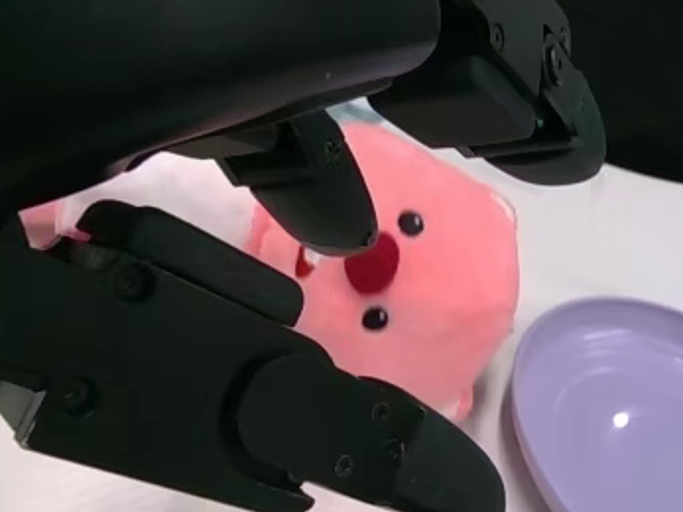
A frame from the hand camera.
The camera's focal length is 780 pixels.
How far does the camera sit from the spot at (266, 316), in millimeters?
About 108 millimeters.

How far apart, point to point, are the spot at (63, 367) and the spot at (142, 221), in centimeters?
Around 2.3 centimeters, point to point.

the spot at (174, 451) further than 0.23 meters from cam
No.

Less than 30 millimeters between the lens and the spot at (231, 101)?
No.

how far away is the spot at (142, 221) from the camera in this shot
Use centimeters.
Maybe 10.2 centimeters.

